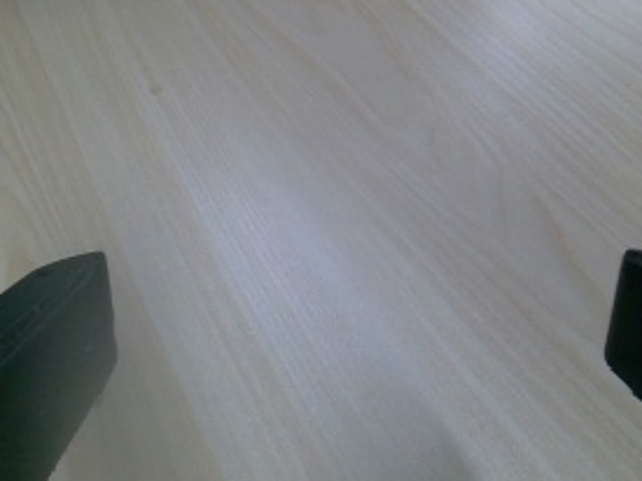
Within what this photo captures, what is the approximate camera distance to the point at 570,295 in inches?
7.01

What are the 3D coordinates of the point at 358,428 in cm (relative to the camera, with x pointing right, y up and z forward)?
(1.1, -5.7, 15.5)

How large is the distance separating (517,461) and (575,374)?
1.38 inches

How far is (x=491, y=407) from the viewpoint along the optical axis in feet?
0.519

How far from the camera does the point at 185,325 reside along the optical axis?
173mm

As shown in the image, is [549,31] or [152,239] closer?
[152,239]

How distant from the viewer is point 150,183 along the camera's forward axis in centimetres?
20.6

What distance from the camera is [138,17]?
265 millimetres

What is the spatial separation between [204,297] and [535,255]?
4.76 inches

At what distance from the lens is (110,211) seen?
0.652ft

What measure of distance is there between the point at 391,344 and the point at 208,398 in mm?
61

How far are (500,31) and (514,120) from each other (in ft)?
0.205

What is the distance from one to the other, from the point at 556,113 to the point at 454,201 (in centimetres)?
7.1

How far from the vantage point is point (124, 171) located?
20.9cm

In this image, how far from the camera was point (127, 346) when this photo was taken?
0.555 ft

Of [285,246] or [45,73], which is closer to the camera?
[285,246]

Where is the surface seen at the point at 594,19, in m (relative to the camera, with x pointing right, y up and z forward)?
(0.140, 0.113, 0.260)

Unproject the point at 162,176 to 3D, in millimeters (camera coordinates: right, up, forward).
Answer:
(-66, 27, 208)

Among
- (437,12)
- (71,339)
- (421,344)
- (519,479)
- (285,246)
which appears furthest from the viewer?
(437,12)

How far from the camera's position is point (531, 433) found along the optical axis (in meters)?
0.154

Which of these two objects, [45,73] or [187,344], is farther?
[45,73]

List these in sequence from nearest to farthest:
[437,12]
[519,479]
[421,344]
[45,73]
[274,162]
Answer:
[519,479] < [421,344] < [274,162] < [45,73] < [437,12]
